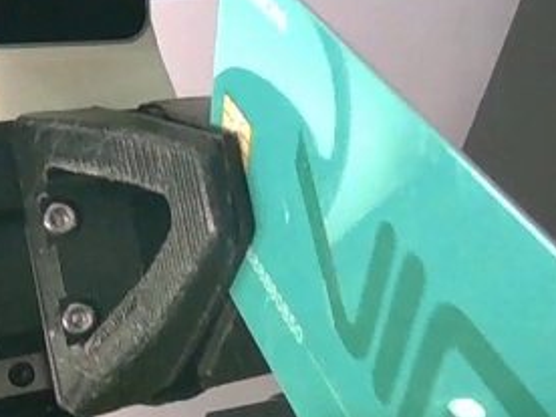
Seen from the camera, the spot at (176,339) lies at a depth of 14.0 cm.
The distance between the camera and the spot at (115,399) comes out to 15.9 cm.
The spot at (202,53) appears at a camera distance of 66.5 cm.
